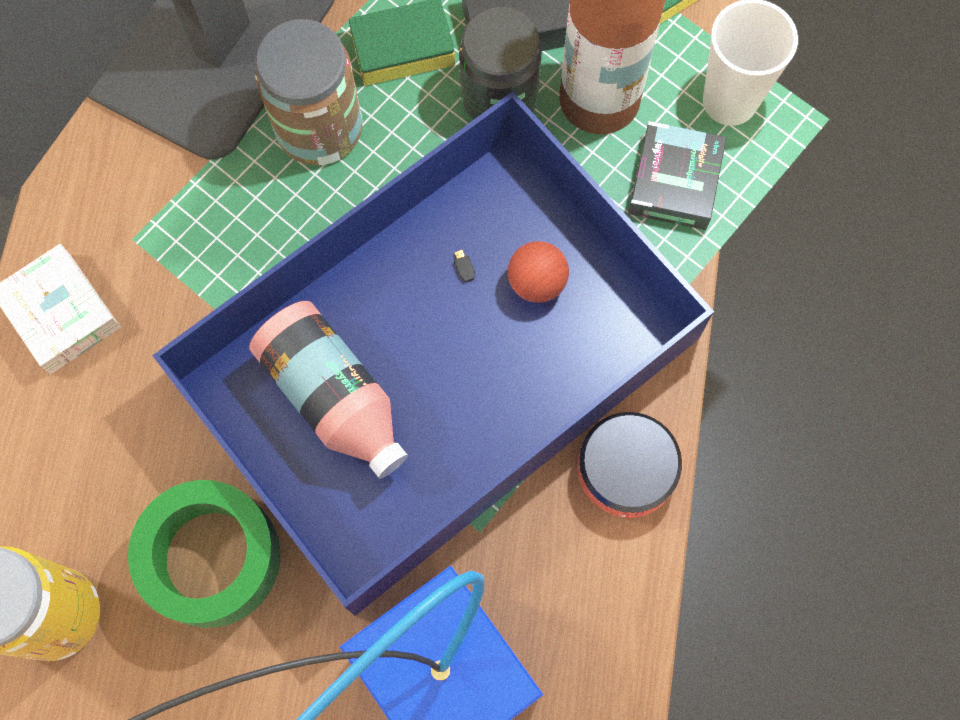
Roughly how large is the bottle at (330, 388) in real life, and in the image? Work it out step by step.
Real size ≈ 16.1 cm
Opposite edges: (273, 317), (395, 469)
Apparent size = √((395 − 273)² + (469 − 317)²) = 195 px
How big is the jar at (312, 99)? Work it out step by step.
Real size ≈ 13.5 cm
Opposite edges: (287, 22), (333, 161)
Apparent size = √((333 − 287)² + (161 − 22)²) = 146 px
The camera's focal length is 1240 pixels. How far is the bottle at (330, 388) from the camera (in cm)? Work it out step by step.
Depth = focal length × real size / apparent size = 1240 × 16.1 / 195 = 102.4 cm
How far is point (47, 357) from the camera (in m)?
1.055
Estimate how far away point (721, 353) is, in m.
1.817
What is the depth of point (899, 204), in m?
1.883
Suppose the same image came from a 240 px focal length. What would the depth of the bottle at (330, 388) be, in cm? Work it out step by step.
Depth = focal length × real size / apparent size = 240 × 16.1 / 195 = 19.8 cm
